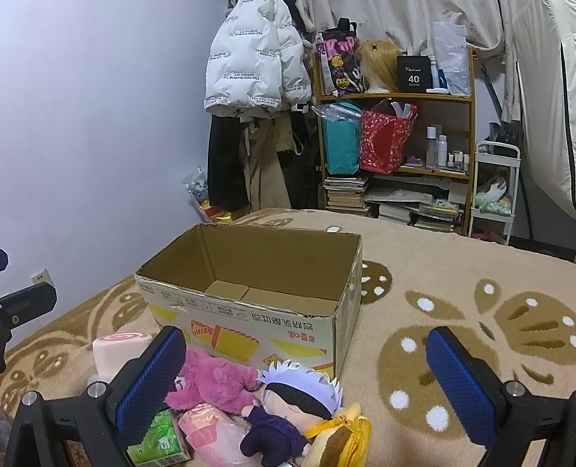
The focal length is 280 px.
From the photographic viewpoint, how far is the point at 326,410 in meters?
0.209

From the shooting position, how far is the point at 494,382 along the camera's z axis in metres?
0.059

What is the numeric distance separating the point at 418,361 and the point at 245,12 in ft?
4.223

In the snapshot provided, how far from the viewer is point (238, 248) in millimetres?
406

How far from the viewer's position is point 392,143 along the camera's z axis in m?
1.030

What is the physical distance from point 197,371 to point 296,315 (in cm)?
11.9

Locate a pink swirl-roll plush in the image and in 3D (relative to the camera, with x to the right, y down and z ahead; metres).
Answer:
(116,348), at (-0.197, 0.126, 0.259)

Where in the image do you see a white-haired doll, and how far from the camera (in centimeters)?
(289, 406), 20.8 centimeters

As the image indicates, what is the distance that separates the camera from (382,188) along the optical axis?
4.105 feet

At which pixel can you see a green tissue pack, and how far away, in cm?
(157,440), 18.7 cm

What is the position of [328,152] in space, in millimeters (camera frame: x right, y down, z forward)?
(175, -360, 1216)

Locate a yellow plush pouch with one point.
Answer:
[335,461]

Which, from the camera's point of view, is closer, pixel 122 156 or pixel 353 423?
pixel 353 423

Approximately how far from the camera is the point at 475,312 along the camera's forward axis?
0.319m

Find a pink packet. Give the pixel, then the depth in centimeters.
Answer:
(233,447), 18.7 centimeters

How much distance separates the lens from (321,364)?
246mm

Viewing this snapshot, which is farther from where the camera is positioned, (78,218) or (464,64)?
(78,218)

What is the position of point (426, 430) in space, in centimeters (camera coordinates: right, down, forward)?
(12.7, 18.4, 19.4)

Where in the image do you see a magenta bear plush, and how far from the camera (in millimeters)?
[210,378], 236 millimeters

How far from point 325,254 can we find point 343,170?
0.939 metres

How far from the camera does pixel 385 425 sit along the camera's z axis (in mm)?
212

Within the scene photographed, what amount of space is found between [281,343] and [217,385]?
0.074 meters

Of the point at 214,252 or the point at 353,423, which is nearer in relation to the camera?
the point at 353,423
